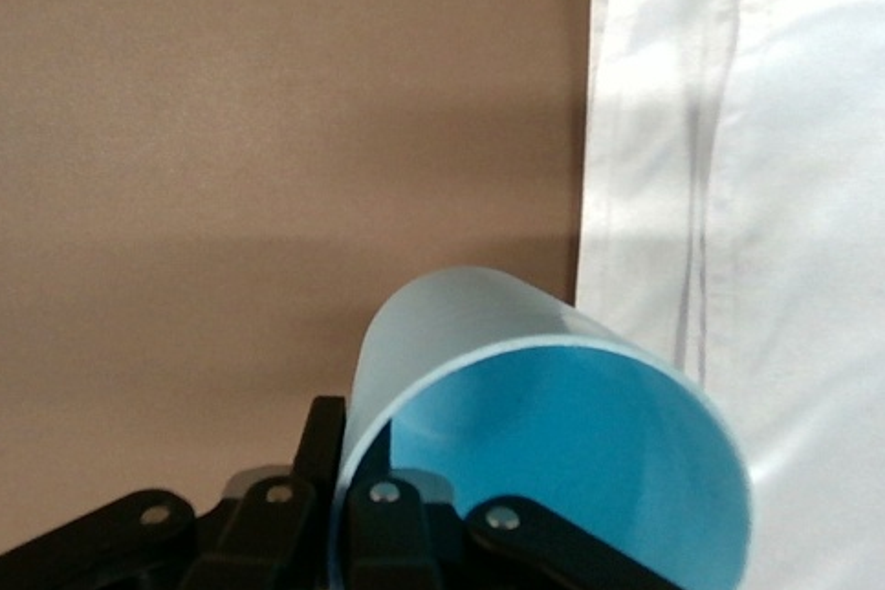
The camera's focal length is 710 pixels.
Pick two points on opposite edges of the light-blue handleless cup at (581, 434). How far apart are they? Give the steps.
Real size ≈ 7.4 cm
Edge pixels: (353, 397), (741, 460)
Apparent size = √((741 − 353)² + (460 − 397)²) = 393 px
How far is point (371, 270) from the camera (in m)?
0.264
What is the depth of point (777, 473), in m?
0.266
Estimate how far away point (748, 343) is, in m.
0.261
